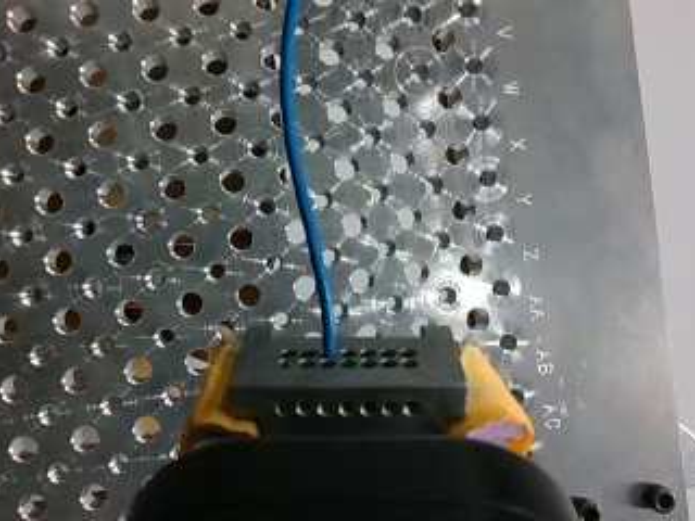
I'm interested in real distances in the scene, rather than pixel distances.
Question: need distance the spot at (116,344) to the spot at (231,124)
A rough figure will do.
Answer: 0.08 metres

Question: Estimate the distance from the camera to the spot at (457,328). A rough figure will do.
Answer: 0.23 metres

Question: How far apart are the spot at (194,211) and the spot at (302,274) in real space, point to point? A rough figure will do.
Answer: 0.04 metres

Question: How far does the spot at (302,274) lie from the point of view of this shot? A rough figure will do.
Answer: 0.23 metres

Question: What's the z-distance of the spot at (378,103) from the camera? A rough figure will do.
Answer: 0.23 metres

